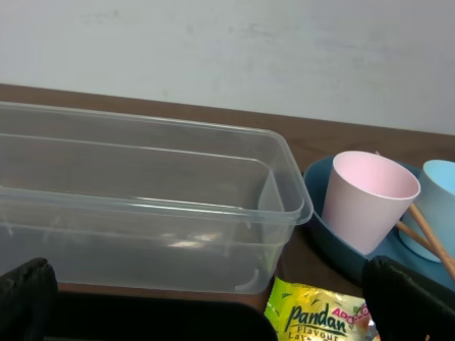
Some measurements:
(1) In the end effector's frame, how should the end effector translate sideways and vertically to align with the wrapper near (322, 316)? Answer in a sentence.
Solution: You'd move 83 millimeters right and 133 millimeters down.
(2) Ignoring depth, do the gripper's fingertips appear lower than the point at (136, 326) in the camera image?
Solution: No.
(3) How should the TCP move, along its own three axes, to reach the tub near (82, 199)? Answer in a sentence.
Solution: It's 81 millimeters left, 47 millimeters down and 112 millimeters forward in the gripper's frame.
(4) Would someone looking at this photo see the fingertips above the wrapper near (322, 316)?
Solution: Yes.
